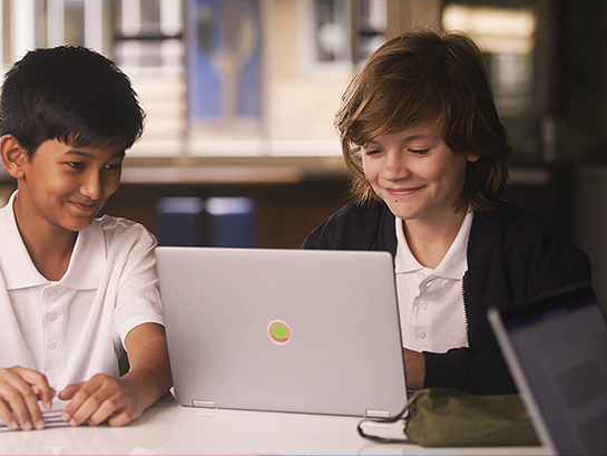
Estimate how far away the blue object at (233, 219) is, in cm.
617.8
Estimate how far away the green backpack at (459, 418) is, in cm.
168.9
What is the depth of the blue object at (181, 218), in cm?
626.8
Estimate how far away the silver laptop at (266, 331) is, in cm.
176.5
